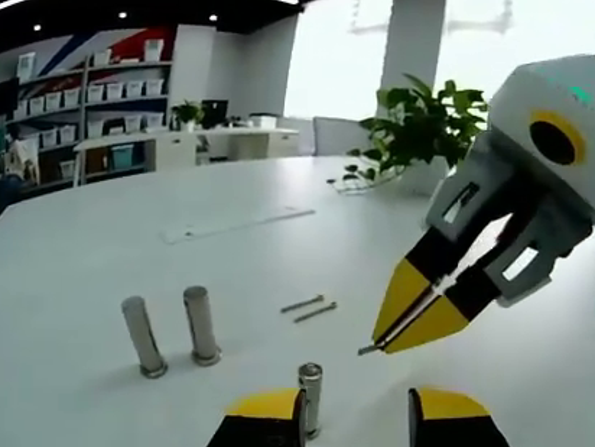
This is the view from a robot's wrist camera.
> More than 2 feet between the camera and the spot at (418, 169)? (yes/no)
yes
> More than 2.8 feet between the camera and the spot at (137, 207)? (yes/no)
no
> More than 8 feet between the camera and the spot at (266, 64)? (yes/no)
yes
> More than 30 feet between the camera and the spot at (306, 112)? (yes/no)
no
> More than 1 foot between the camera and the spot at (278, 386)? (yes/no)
no
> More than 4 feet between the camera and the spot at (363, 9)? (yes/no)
yes
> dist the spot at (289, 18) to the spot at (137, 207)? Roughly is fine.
16 feet
